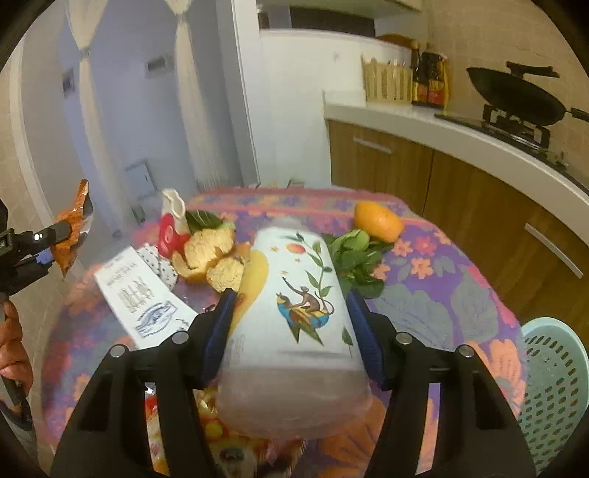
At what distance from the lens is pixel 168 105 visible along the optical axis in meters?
1.460

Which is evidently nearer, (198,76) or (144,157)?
(198,76)

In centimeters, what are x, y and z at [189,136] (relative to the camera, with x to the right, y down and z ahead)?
(-42.2, -41.4, 78.4)

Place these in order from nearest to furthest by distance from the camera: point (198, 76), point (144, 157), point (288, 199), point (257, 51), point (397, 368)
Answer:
point (397, 368) → point (288, 199) → point (257, 51) → point (198, 76) → point (144, 157)

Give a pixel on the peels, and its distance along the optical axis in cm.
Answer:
(210, 257), 21.7 cm

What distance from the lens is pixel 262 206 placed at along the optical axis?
0.340m

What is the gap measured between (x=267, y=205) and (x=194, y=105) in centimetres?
70.4

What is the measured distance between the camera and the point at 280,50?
47.2 centimetres

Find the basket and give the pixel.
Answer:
(552, 375)

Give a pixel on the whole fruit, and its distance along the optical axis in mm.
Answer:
(377, 221), 224 mm

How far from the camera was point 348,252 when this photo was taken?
193 mm

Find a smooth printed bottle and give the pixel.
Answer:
(295, 316)

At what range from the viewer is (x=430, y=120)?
13.19 inches

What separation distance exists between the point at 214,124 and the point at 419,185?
0.794m

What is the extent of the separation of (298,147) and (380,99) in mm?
319

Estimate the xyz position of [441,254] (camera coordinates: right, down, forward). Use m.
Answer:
(0.161, 0.017, 0.208)

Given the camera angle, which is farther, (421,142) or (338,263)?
(421,142)

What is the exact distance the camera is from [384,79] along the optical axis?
21.52 inches

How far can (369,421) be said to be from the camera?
0.105 metres

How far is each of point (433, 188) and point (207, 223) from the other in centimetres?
42.5

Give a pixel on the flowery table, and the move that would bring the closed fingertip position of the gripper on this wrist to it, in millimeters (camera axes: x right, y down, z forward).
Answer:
(442, 279), offset (143, 3, 54)

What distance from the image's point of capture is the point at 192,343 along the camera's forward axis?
0.072 m
